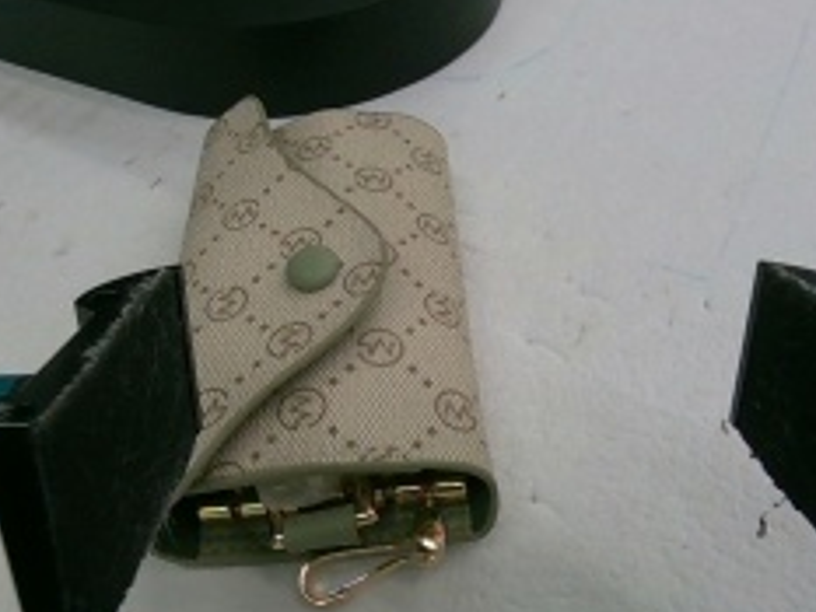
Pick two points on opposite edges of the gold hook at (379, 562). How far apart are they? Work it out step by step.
Actual span ≈ 2.7 cm
Opposite edges: (299, 590), (445, 540)
Span in the image = √((445 - 299)² + (590 - 540)²) = 154 px
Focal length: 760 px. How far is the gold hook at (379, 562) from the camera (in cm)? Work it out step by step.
Distance from the camera = focal length · actual span / span in the image = 760 · 2.7 / 154 = 13.3 cm
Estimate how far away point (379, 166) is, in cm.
17.2
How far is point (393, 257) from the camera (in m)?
0.153
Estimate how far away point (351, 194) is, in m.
0.164
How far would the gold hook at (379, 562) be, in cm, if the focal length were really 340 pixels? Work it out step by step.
Distance from the camera = focal length · actual span / span in the image = 340 · 2.7 / 154 = 6.0 cm
